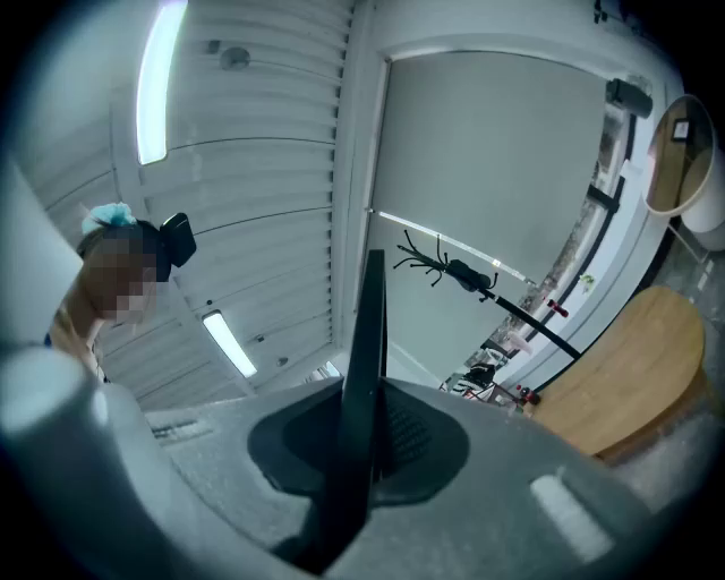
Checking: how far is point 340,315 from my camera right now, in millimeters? 2809 mm
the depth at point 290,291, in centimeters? 208.4 cm
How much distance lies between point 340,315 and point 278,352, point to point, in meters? 1.154 m
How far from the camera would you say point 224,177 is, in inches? 39.6 in
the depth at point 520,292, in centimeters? 108.5 cm
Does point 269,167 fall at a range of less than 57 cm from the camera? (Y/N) N
